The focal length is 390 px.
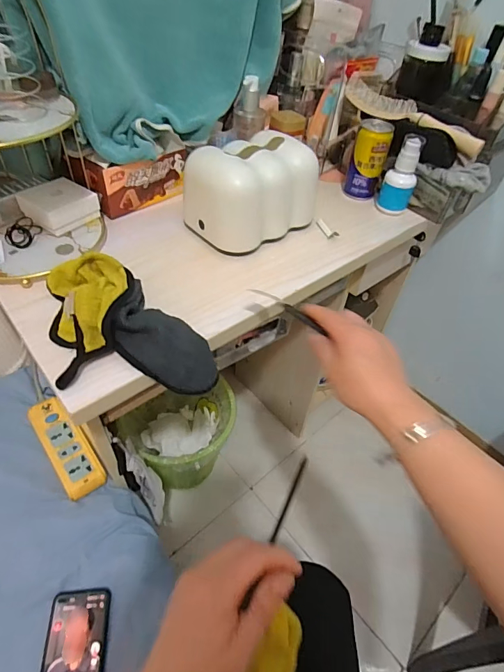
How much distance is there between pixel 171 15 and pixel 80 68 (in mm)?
170

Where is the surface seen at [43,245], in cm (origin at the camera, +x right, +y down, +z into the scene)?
(-28.2, -12.3, 53.1)

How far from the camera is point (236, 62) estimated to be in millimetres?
630

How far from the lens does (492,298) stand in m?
0.922

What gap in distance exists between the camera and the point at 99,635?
0.486 metres

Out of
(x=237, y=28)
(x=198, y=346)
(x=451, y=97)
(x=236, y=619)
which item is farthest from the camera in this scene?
(x=451, y=97)

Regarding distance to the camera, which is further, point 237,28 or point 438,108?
point 438,108

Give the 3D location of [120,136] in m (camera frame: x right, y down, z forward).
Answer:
(-0.193, -0.292, 0.574)

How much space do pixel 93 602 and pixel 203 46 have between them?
2.609 feet

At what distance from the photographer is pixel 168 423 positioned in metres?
1.034

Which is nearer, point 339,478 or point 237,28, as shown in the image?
point 237,28

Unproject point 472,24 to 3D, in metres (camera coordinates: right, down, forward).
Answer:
(0.384, -0.543, 0.685)

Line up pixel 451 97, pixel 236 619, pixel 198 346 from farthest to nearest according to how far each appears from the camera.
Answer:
1. pixel 451 97
2. pixel 198 346
3. pixel 236 619

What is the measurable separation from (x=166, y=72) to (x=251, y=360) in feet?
2.614

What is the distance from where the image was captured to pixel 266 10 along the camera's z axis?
2.080ft

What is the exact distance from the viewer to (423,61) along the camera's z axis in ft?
2.228

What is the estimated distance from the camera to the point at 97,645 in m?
0.480

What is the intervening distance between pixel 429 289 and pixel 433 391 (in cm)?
28.8

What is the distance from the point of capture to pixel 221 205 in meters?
0.523

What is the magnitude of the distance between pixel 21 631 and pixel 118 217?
0.573m

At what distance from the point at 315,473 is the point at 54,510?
0.720 meters

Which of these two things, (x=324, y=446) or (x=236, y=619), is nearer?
(x=236, y=619)

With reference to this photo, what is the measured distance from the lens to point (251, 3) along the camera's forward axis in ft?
1.987
